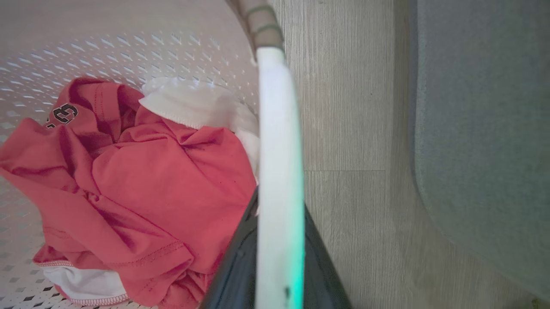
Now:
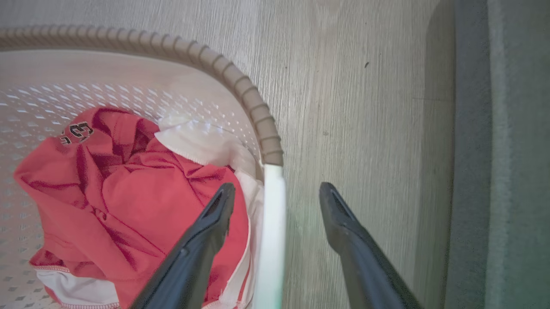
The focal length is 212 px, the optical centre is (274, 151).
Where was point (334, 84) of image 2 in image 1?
out of view
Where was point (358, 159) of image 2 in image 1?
[342, 38]
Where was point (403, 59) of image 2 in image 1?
out of view
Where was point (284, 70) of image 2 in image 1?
out of view
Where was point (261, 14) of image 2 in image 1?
out of view
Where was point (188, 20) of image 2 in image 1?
out of view
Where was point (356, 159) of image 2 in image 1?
[341, 38]
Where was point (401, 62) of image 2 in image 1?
out of view
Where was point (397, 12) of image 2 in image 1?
out of view
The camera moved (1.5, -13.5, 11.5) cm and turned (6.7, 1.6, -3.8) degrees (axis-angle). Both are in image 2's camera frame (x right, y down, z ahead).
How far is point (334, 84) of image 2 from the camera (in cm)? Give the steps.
Match in image 1: out of view, so can't triangulate
Depth ≈ 23.7 cm
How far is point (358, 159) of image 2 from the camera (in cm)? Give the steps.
Match in image 1: (342, 38)
Lens distortion: small
Corrected for the turn = (342, 38) rotated by (-6.7, -1.6, 3.8) degrees = (338, 73)
Shift in y = 73 − 159 = -86 px
Pixels from centre = 73 − 151 = -78 px
Depth = (focal length × move down − pixels from centre × move ahead) ÷ shift = (212 × (-13.5) − (-78) × 11.5) ÷ (-86) = (-2862 − (-897)) ÷ (-86) = -1965 ÷ (-86) = 22.8 cm
